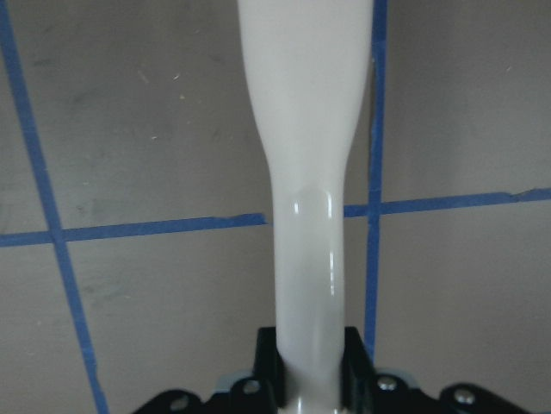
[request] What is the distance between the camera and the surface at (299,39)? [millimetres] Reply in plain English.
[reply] 118 millimetres.
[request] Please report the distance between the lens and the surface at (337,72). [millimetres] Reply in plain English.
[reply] The surface at (337,72) sits about 121 millimetres away.
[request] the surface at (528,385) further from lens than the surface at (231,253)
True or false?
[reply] True.
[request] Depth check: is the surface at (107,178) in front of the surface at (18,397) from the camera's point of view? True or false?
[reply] True.
